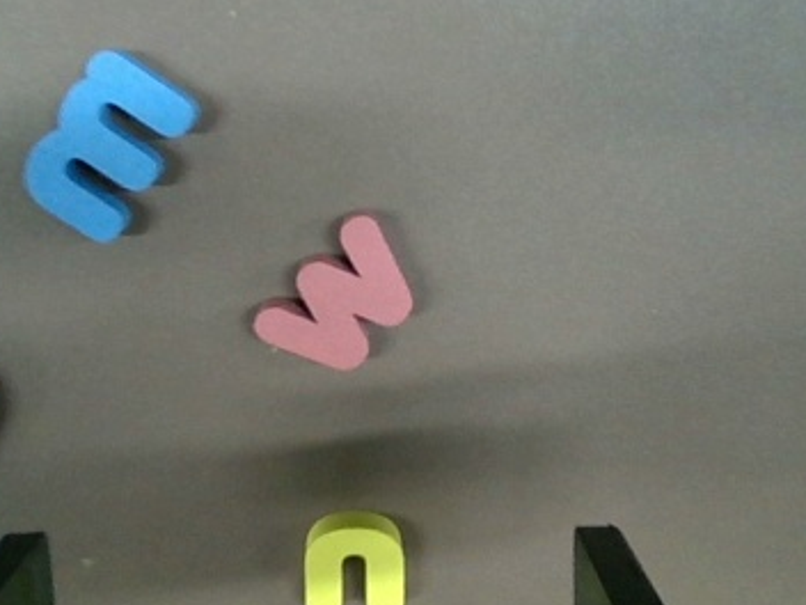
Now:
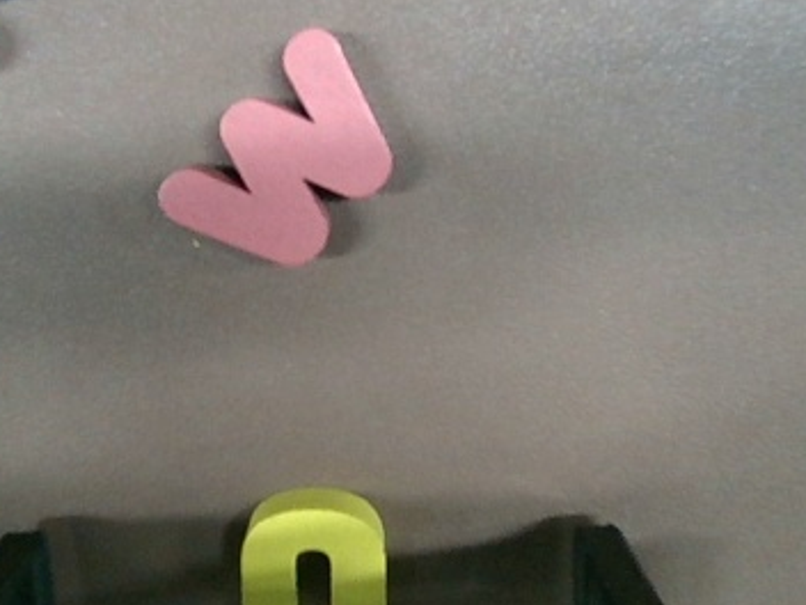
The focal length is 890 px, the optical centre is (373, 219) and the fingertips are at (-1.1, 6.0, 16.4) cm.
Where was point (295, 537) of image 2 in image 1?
[341, 546]
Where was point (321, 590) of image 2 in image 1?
[360, 581]
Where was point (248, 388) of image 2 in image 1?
[312, 444]
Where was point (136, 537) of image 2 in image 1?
[228, 544]
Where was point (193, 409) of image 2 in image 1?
[271, 459]
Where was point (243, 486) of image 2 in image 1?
[305, 510]
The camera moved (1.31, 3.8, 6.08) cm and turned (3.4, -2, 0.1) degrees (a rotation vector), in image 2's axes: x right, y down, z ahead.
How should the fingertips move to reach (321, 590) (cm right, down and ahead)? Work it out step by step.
Match in image 1: (360, 581)
Lens distortion: small
Corrected for the turn = (360, 581) rotated by (-3.4, 2, -0.1) degrees = (392, 644)
Shift in x = 392 - 321 = 71 px
Pixels from centre = 392 - 373 = 19 px
Depth = (focal length · move right - pixels from centre · move ahead) / shift = (890 · 1.31 - 19 · 6.08) / 71 = (1165.9 - 115.52) / 71 = 1050.38 / 71 = 14.8 cm
Right of the camera = (x - centre x) · depth / focal length = (321 - 373) · 14.8 / 890 = -0.9 cm
Down from the camera = (y - centre y) · depth / focal length = (590 - 219) · 14.8 / 890 = 6.2 cm
Offset = (right, down, depth) - fingertips = (-0.9, 6.2, 14.8) - (-1.1, 6.0, 16.4) = (0.2, 0.2, -1.6) cm
Between the fingers? yes
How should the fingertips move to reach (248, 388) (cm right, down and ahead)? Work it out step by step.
Match in image 1: (312, 444)
Lens distortion: small
Corrected for the turn = (312, 444) rotated by (-3.4, 2, -0.1) degrees = (343, 501)
Shift in y = 501 - 388 = 113 px
Pixels from centre = 501 - 219 = 282 px
Depth = (focal length · move down - pixels from centre · move ahead) / shift = (890 · 3.8 - 282 · 6.08) / 113 = (3382 - 1714.56) / 113 = 1667.44 / 113 = 14.8 cm
Right of the camera = (x - centre x) · depth / focal length = (248 - 373) · 14.8 / 890 = -2.1 cm
Down from the camera = (y - centre y) · depth / focal length = (388 - 219) · 14.8 / 890 = 2.8 cm
Offset = (right, down, depth) - fingertips = (-2.1, 2.8, 14.8) - (-1.1, 6.0, 16.4) = (-1.0, -3.2, -1.6) cm
Between the fingers? no
